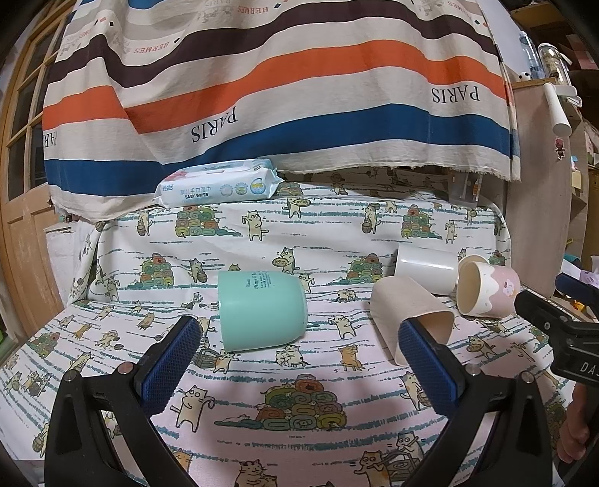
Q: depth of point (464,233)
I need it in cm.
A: 43.2
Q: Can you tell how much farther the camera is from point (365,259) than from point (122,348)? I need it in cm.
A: 20.1
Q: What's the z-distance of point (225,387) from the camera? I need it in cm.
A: 18.8
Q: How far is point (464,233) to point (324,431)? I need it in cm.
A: 48.6
